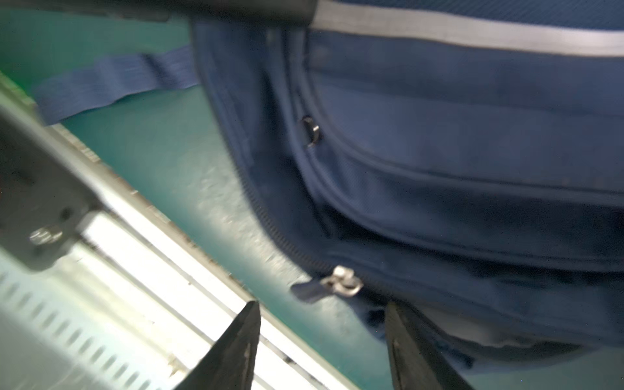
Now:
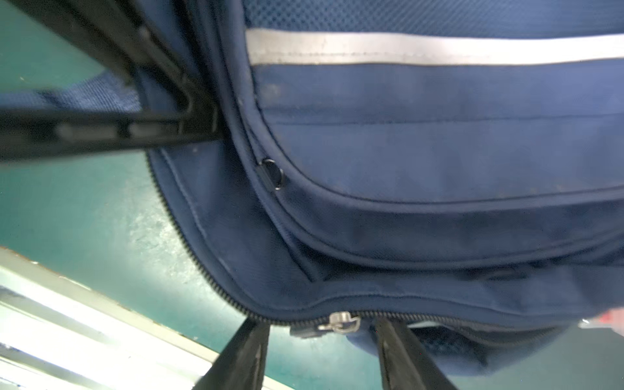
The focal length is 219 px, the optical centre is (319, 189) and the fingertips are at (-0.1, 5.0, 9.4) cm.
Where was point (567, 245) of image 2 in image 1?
[610, 262]
